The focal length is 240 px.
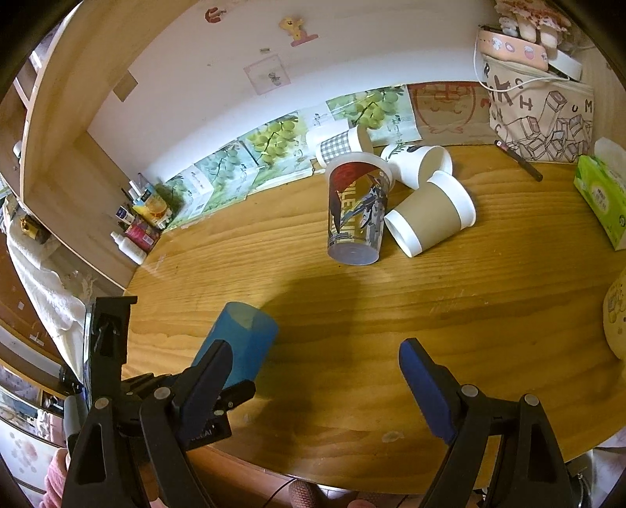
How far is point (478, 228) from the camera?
0.235m

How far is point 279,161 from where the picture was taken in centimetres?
50.2

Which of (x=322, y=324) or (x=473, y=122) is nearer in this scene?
(x=322, y=324)

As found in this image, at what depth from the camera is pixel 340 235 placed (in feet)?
0.766

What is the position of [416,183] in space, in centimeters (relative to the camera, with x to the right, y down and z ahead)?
(12.0, -11.0, 25.8)

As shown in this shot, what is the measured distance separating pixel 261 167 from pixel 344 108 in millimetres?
238

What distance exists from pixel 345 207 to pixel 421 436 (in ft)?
0.752

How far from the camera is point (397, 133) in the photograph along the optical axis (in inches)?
15.48

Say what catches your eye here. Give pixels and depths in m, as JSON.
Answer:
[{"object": "blue cup", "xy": [239, 344], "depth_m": 0.201}]

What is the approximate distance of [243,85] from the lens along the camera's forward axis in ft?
1.127

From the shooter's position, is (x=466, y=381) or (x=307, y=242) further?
(x=307, y=242)

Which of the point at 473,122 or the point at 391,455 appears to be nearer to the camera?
the point at 391,455

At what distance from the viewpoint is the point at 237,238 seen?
0.406 metres

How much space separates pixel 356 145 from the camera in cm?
32.8

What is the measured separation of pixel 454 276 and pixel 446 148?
0.823ft

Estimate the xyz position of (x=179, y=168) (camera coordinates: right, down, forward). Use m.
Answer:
(-0.368, -0.287, 0.525)

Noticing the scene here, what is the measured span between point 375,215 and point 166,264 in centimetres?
47.9

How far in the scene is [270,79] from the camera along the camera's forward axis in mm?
333
